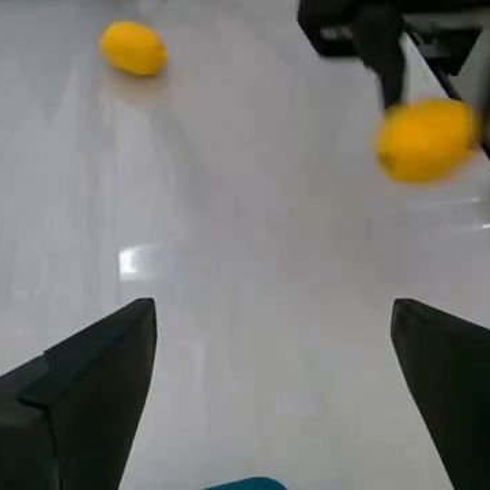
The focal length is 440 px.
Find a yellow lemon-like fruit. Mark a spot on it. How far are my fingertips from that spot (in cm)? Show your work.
Where the fingertips would meet: pixel (277, 326), depth ≈ 11.0 cm
Yellow lemon-like fruit: pixel (131, 42), depth ≈ 44.7 cm
Forward = object depth − fingertip depth = 44.7 − 11.0 = 33.7 cm
Right of the fingertips ≈ -11.7 cm
Down from the fingertips ≈ -23.0 cm
Straight-line distance = √(forward² + right² + down²) = √(33.7² + (-11.7)² + (-23.0)²) = 42.4 cm
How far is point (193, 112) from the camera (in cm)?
44.9
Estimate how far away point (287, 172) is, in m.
0.41
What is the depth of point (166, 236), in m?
0.37
